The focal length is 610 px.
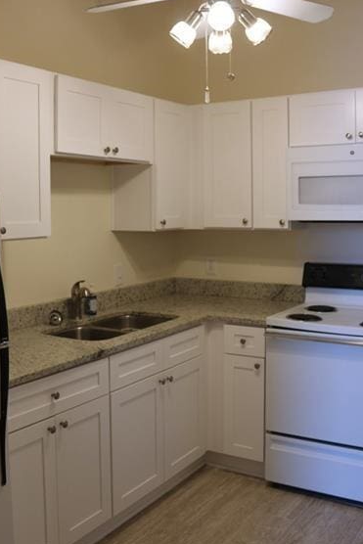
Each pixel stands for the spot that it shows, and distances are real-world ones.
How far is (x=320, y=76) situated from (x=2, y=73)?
212cm

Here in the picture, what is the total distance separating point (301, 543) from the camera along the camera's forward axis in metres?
2.90

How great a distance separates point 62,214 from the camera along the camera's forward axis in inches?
136

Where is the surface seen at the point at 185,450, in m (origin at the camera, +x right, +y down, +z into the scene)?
(0.02, 1.00, 3.49)

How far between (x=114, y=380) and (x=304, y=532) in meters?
1.16

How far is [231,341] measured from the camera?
11.6ft

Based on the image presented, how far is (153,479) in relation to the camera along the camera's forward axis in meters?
3.21

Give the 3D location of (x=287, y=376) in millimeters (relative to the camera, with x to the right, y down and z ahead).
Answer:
(572, 561, 3358)

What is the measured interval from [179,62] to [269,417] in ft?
8.30

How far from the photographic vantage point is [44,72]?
282cm

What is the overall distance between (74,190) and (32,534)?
184cm

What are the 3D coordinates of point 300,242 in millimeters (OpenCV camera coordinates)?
(775, -195, 3979)

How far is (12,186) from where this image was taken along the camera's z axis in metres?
2.66

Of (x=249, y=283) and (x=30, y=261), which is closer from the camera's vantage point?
(x=30, y=261)

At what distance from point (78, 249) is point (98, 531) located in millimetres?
1517

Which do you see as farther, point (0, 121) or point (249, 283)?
point (249, 283)

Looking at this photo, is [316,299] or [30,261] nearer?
[30,261]

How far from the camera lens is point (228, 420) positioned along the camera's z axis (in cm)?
361

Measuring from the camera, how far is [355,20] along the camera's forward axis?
368 centimetres

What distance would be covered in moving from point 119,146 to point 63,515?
1868mm

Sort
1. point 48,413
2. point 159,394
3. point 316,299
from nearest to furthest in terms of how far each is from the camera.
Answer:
point 48,413, point 159,394, point 316,299

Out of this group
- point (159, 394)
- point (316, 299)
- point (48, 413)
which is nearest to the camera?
point (48, 413)

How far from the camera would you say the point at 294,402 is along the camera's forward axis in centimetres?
335
